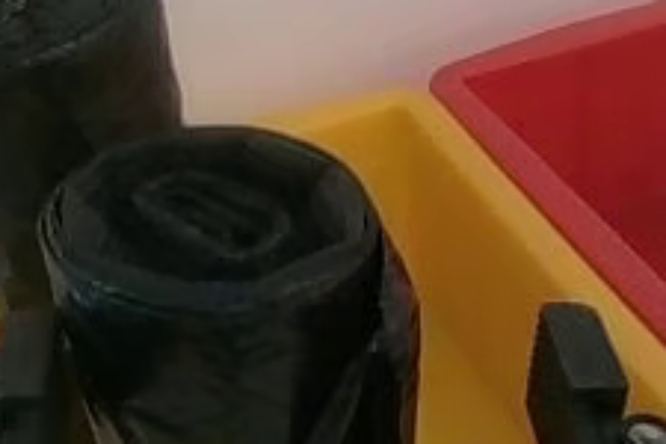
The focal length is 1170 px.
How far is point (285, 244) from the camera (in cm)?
16.0
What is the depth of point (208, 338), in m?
0.155
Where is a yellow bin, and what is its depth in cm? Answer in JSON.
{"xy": [489, 261], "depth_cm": 32.6}
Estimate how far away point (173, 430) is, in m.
0.164
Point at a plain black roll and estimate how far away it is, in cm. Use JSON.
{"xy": [235, 294], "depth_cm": 15.5}
